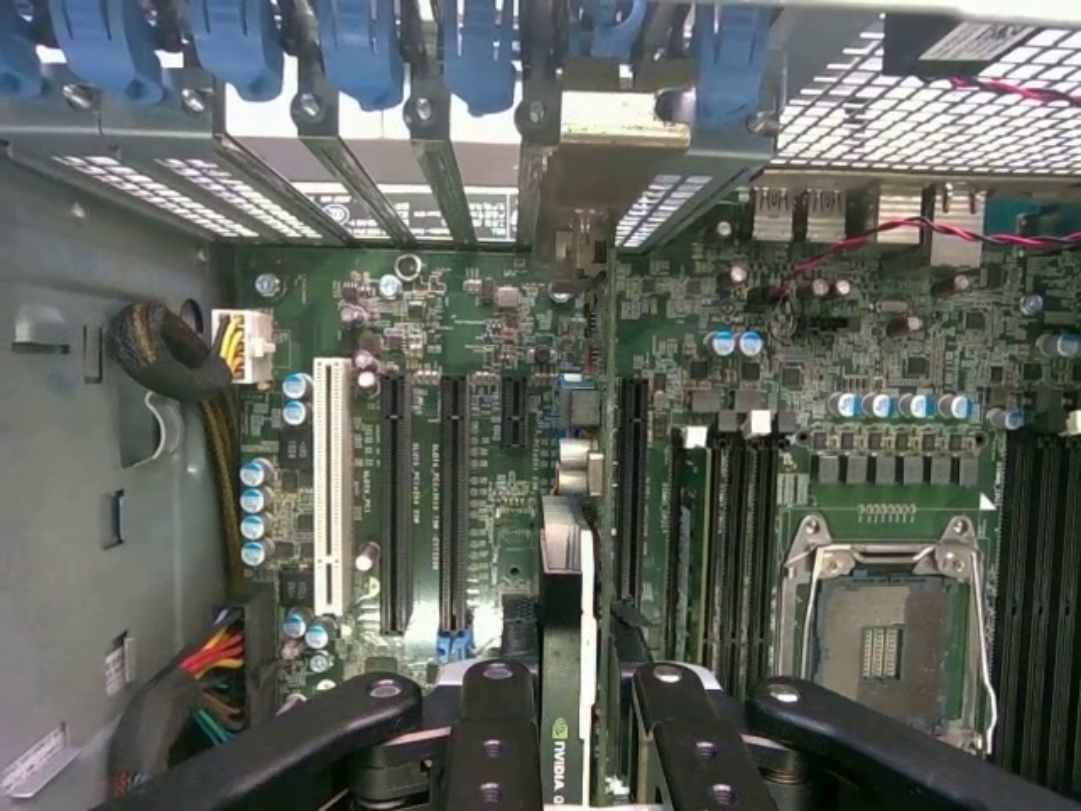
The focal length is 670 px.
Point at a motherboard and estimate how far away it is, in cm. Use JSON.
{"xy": [782, 463], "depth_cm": 23.7}
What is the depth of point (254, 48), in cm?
10.6
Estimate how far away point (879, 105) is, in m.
0.146
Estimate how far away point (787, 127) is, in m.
0.163
